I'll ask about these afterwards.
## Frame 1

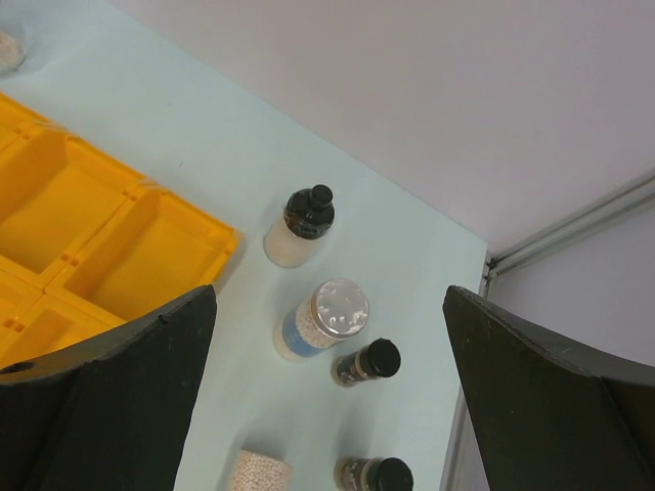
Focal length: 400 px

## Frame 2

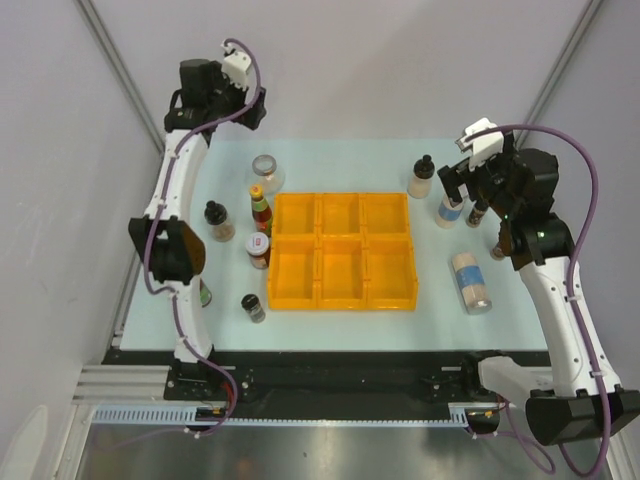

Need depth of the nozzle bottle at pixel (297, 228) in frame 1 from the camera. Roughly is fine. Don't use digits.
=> forty-six centimetres
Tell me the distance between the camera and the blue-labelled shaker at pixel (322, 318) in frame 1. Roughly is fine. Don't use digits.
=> thirty-seven centimetres
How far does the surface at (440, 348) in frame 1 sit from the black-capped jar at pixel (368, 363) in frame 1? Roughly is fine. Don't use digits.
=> twenty centimetres
